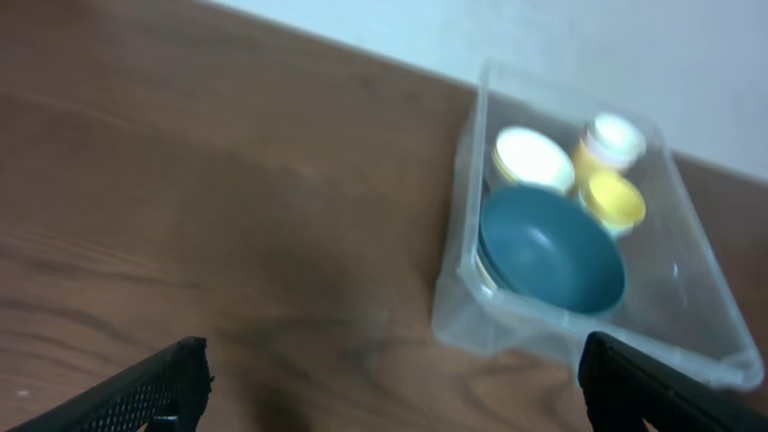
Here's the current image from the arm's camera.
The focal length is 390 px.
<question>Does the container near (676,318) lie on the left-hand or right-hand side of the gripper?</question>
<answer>right</answer>
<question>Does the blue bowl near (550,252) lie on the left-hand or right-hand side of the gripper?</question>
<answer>right</answer>
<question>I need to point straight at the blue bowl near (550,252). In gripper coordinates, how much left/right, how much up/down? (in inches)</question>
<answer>right 7.8, down 6.8</answer>
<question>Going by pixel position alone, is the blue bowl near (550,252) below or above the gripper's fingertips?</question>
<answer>above</answer>
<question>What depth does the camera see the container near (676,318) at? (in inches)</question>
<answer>15.7</answer>
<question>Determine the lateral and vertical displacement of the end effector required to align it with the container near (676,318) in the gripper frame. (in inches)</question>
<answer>right 11.8, down 7.8</answer>
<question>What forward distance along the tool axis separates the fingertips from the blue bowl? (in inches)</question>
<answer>13.1</answer>
